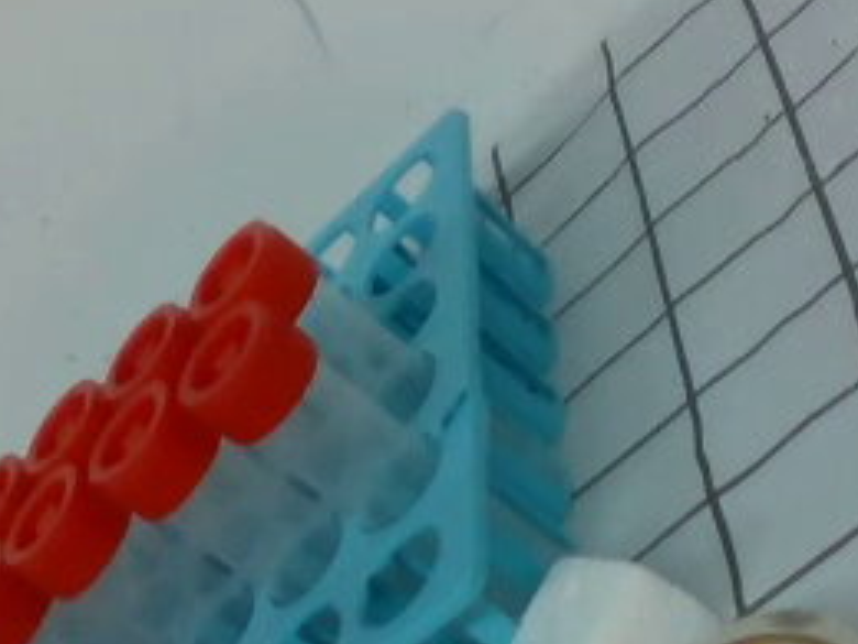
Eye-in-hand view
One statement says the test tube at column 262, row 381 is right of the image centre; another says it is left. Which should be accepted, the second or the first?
the second
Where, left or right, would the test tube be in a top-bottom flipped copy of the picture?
left
